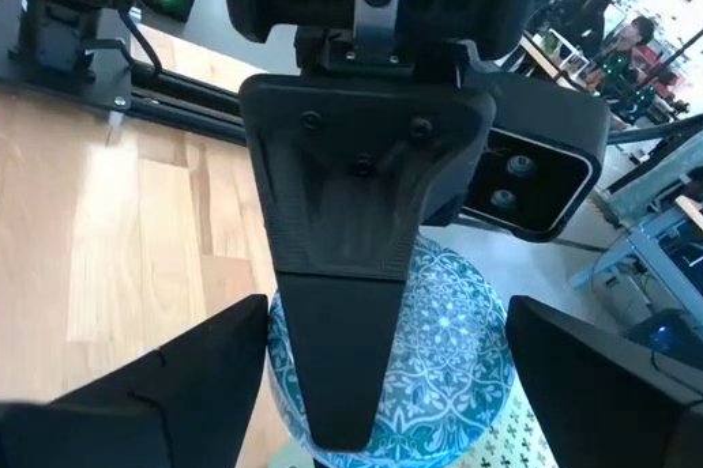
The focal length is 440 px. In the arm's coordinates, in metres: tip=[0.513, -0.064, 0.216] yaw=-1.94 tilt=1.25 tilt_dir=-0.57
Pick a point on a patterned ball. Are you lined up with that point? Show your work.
Patterned ball: at (450, 377)
Going straight down, the gripper lands at: (395, 314)
Error right in the picture: about 0.014 m
Error up in the picture: about -0.014 m
Picture right, in the arm's axes = (cos(yaw), sin(yaw)) = (cos(-1.94), sin(-1.94)) = (-0.361, -0.933)
Picture up, in the arm's axes = (-sin(yaw), cos(yaw)) = (0.933, -0.361)
Move = error right * picture right + error up * picture up = 0.014 * (-0.361, -0.933) + (-0.014) * (0.933, -0.361) = (-0.018, -0.008) m
New position = tip + move = (0.513, -0.064) + (-0.018, -0.008) = (0.495, -0.072) m
Distance to move = sqrt((-0.018)^2 + (-0.008)^2) = 0.01970 m
Lined up (within 0.02 m)? 0.01970 < 0.02, so yes
